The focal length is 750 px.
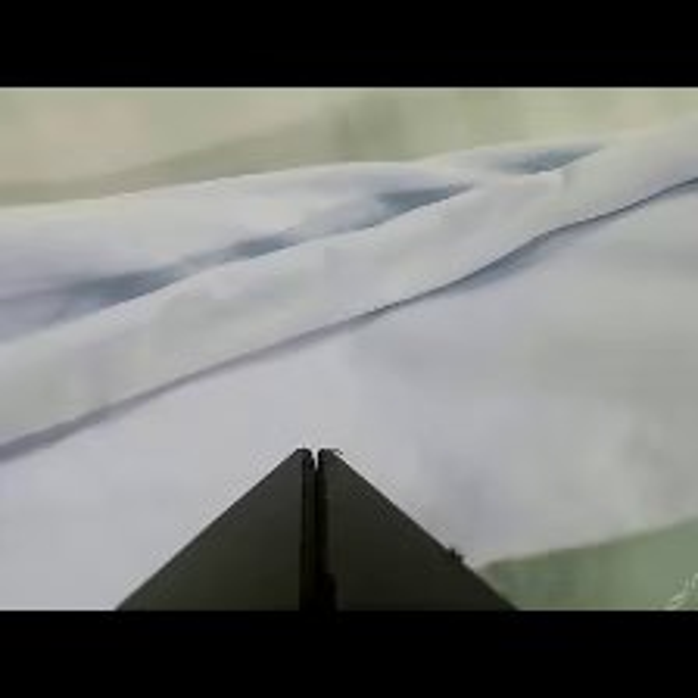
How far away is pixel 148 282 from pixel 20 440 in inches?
2.76

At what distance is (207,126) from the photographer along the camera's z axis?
28.2cm

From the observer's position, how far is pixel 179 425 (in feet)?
0.902

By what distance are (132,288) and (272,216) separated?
0.065 m

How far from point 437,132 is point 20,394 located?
0.215 m

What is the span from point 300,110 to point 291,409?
122 millimetres

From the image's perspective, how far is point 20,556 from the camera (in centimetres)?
24.2

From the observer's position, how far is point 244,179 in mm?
289

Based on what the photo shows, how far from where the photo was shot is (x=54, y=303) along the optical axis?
0.253 metres

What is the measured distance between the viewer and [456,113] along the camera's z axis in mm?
351

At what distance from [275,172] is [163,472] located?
0.124 meters

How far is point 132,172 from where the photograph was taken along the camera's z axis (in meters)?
0.266

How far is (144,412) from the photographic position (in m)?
0.268

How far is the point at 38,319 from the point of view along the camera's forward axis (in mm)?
250

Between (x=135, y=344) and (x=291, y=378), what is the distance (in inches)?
2.60

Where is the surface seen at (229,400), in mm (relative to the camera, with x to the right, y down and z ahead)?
(-37, 15, 287)

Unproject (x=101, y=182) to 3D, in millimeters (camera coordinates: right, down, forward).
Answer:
(-78, -62, 260)

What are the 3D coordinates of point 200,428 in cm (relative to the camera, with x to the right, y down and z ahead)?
(-4.6, 2.5, 28.0)
